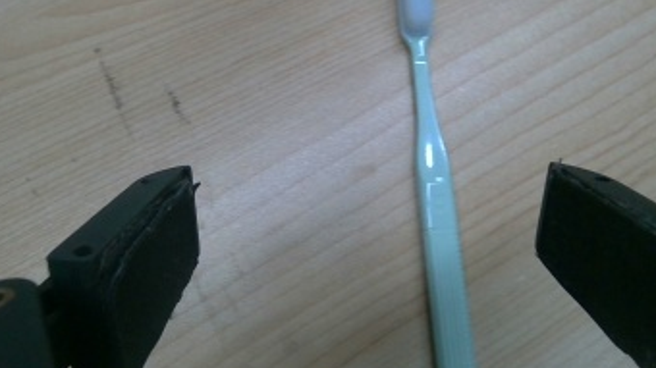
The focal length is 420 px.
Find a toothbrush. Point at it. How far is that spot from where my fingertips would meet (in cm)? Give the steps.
Where the fingertips would meet: pixel (362, 185), depth ≈ 11.2 cm
Toothbrush: pixel (452, 345), depth ≈ 14.2 cm
Forward = object depth − fingertip depth = 14.2 − 11.2 = 3.0 cm
Right of the fingertips ≈ 3.4 cm
Down from the fingertips ≈ 5.7 cm
Distance = √(forward² + right² + down²) = √(3.0² + 3.4² + 5.7²) = 7.3 cm
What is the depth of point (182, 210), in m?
0.086
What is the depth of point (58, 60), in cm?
17.2
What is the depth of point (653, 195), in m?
0.155
